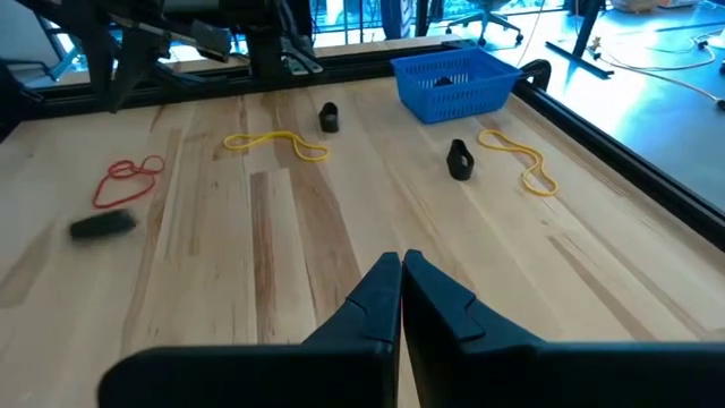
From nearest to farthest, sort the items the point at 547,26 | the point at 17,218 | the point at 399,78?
the point at 17,218 < the point at 399,78 < the point at 547,26

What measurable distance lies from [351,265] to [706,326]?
27.3 cm

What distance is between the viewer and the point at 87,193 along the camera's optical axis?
401 millimetres

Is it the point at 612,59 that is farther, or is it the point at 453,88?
the point at 612,59

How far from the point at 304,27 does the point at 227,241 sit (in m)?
0.614

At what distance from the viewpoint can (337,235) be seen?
0.350 m

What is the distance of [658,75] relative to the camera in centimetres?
266.9

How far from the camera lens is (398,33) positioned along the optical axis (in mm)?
3014

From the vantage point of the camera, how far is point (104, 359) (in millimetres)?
258

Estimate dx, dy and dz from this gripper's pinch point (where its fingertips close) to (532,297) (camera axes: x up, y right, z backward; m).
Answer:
(-0.057, 0.120, -0.185)

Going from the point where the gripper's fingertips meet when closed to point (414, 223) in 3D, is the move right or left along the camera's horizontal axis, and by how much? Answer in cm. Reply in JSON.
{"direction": "right", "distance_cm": 3.3}

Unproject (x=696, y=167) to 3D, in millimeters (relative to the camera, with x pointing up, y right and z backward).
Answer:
(184, 1646, -1841)

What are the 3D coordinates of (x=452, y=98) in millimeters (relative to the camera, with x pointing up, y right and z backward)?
(139, 109, -484)

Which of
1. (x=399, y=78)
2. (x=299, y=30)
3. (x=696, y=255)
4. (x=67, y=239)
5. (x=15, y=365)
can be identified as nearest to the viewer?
(x=15, y=365)

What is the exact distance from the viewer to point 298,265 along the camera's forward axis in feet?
1.055

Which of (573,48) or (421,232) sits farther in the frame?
(573,48)

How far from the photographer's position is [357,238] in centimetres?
34.6

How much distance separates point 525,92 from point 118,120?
59.9 centimetres

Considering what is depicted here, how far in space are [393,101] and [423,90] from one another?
0.305 feet

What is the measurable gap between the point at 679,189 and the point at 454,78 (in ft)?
1.090

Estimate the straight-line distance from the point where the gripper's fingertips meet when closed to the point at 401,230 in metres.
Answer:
0.244

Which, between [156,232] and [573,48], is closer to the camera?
[156,232]

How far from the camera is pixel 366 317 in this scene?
0.065 m

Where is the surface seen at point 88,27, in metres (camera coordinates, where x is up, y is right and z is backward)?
(0.145, -0.232, -0.301)

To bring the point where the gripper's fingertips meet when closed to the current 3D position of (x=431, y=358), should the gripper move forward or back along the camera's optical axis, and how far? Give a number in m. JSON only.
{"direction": "back", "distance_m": 0.038}

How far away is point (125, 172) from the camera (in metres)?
0.428

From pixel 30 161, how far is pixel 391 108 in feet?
1.534
